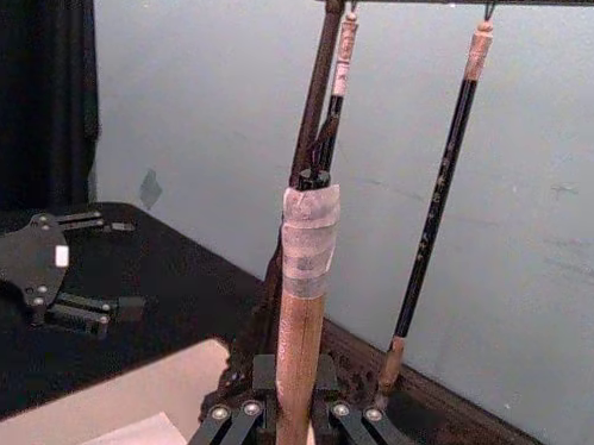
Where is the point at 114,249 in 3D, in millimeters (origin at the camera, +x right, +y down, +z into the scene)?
(-261, 39, 659)

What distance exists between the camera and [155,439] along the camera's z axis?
0.349 meters

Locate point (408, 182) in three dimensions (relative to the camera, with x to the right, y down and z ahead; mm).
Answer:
(113, -41, 484)

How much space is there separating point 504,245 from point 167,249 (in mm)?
458

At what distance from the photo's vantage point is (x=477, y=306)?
1.484 feet

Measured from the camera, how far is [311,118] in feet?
1.070

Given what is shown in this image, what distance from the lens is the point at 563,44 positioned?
376 millimetres

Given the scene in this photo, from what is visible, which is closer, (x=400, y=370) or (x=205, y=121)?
(x=400, y=370)

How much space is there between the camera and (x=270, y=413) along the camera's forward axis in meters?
0.138

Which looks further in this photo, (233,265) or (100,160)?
(100,160)

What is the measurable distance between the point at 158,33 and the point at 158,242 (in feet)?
1.083

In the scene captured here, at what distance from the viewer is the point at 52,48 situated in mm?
827

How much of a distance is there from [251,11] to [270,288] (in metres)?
0.394

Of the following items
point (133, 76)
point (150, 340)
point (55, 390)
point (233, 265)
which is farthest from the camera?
point (133, 76)

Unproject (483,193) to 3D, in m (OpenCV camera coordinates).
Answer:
(0.169, -0.027, 0.434)

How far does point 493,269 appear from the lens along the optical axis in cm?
43.8

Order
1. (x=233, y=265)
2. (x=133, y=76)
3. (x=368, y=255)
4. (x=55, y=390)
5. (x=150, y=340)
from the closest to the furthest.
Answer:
1. (x=55, y=390)
2. (x=150, y=340)
3. (x=368, y=255)
4. (x=233, y=265)
5. (x=133, y=76)

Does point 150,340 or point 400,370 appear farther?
point 150,340

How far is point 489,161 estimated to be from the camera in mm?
426

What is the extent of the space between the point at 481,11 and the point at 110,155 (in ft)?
2.323

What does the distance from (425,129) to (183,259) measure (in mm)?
376

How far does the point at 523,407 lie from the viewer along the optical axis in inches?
17.21

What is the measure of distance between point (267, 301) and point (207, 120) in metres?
0.392
